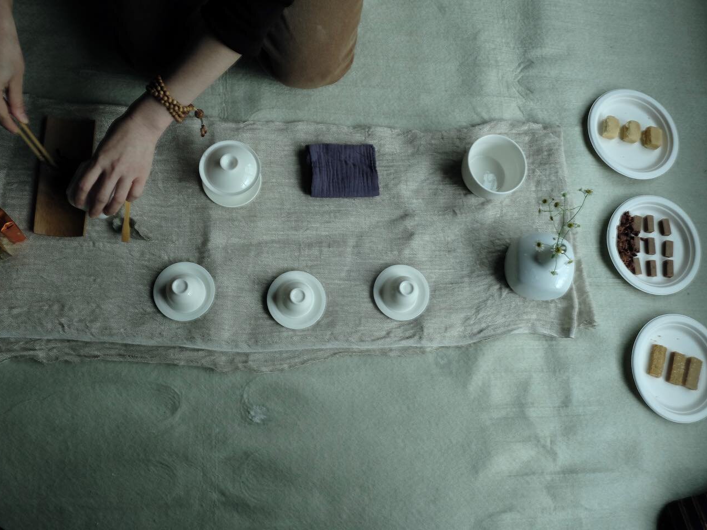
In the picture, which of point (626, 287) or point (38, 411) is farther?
point (626, 287)

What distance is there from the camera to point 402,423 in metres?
0.92

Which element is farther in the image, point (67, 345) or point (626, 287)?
point (626, 287)

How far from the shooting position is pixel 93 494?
84 centimetres

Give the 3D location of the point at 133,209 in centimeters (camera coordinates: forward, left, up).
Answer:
(90, 41, 10)

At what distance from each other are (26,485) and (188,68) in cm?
75

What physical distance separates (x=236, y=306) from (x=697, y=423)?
97 cm

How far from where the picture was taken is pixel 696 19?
1.27 metres

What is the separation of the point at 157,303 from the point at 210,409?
217 millimetres

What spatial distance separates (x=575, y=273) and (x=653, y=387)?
0.28m

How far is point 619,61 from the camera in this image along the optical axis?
1196mm

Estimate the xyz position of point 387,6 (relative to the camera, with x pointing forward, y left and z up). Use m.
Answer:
(1.13, -0.08, 0.61)

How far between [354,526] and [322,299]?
414 mm

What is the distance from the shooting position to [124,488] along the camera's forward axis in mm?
847

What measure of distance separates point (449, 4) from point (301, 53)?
0.46 metres

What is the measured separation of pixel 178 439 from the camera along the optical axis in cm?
87

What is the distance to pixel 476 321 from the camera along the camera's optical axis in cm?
94

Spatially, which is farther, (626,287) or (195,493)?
(626,287)

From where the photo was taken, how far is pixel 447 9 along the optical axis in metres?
1.15

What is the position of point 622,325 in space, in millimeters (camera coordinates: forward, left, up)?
(1020, -570, -128)

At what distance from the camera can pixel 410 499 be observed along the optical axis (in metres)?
0.89
